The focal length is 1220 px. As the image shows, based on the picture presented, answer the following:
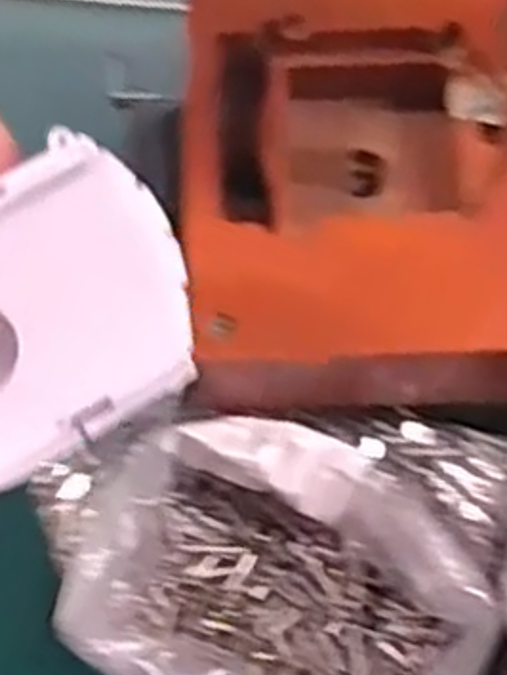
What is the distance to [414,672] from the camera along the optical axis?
365 millimetres

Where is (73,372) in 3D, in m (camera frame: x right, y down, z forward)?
(-0.044, 0.009, 0.295)

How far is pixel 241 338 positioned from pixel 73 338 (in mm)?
64

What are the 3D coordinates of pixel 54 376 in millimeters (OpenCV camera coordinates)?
(-48, 9, 293)

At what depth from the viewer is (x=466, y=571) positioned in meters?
0.36

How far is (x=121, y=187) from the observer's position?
0.945ft

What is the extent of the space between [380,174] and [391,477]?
102 mm

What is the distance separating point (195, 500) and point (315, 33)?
151 millimetres

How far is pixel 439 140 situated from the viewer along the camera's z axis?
1.252 feet

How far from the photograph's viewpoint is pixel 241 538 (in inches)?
15.12

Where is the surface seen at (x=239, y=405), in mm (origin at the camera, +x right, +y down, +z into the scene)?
(-4, 20, 366)

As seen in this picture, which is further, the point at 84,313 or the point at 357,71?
the point at 357,71

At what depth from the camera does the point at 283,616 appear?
1.227 ft

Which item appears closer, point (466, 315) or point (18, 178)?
point (18, 178)

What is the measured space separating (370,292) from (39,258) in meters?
0.11

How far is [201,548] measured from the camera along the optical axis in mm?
383

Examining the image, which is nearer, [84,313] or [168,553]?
[84,313]

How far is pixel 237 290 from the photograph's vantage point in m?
0.35

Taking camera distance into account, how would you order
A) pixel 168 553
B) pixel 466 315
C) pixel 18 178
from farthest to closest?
pixel 168 553, pixel 466 315, pixel 18 178

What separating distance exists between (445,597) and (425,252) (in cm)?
10.2

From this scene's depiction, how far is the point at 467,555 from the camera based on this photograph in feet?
1.20

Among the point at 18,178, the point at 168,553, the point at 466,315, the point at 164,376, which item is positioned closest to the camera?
the point at 18,178
